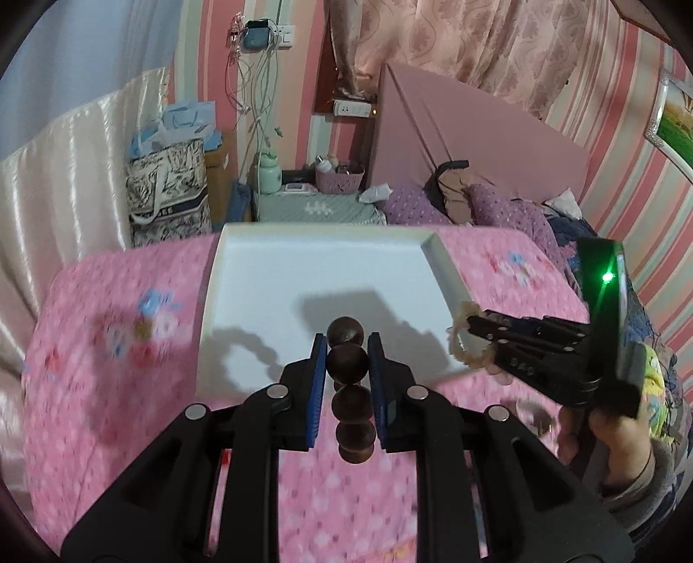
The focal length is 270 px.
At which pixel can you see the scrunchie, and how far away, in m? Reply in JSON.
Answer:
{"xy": [461, 342], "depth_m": 0.217}

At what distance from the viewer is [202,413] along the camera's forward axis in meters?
0.060

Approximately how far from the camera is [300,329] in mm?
299

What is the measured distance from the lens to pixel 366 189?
1064 mm

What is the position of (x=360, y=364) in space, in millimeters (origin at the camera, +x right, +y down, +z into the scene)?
(6, 37, 109)

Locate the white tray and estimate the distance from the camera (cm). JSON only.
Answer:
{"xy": [321, 247], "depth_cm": 39.0}

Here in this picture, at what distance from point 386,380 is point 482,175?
1387 mm

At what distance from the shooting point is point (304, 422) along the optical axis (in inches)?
2.59

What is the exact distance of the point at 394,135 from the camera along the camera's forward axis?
921 millimetres

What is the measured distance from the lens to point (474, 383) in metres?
0.284

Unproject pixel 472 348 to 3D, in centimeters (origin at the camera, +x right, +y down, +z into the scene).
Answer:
(11.2, 6.4, 21.1)

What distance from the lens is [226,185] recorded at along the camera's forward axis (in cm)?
86.3

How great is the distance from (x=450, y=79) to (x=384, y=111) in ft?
1.180

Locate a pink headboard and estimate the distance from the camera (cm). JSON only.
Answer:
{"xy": [468, 143], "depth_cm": 103.1}

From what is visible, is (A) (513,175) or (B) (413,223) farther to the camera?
(A) (513,175)

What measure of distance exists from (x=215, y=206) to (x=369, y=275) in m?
0.646

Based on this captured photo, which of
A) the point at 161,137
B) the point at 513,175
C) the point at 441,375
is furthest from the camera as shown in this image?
the point at 513,175

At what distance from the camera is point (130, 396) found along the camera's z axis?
191 mm

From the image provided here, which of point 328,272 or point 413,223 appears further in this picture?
point 413,223

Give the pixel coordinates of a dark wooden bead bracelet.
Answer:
[349,368]

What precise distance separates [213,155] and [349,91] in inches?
22.83
